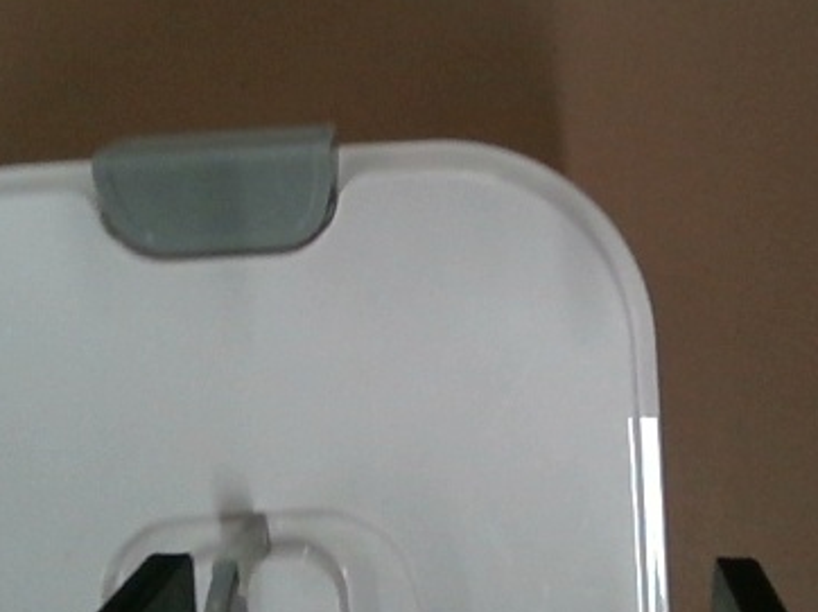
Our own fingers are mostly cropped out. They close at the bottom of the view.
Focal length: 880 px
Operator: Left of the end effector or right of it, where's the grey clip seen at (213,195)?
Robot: left
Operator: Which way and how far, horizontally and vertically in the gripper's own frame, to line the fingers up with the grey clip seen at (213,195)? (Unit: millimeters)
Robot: 68 millimeters left; 77 millimeters up
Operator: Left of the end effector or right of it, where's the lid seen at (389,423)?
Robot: left
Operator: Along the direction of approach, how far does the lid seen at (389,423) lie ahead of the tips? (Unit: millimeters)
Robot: 81 millimeters
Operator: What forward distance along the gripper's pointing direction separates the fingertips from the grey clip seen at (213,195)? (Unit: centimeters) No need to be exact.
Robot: 7 centimeters
